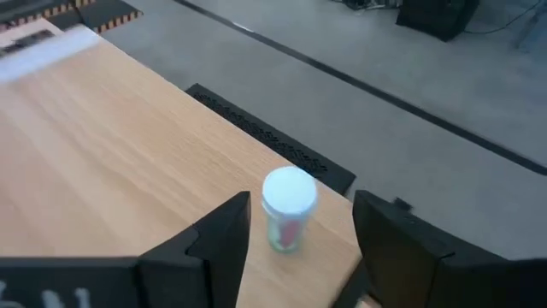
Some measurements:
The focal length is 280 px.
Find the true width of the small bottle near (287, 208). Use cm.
2.4 cm

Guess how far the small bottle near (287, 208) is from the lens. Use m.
0.131 m

